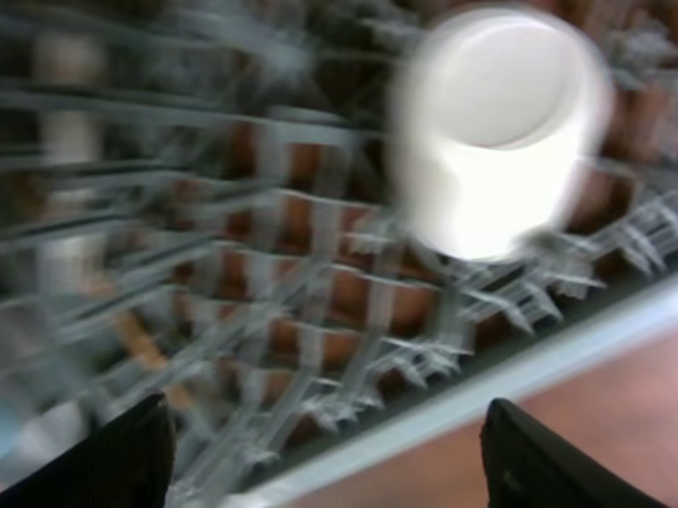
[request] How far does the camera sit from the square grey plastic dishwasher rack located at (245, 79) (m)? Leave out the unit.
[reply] 0.257
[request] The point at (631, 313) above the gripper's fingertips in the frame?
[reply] yes
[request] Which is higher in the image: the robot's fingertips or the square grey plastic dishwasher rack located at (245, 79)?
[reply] the square grey plastic dishwasher rack located at (245, 79)
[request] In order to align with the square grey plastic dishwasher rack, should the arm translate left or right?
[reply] left
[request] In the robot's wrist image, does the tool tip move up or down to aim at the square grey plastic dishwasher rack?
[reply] up
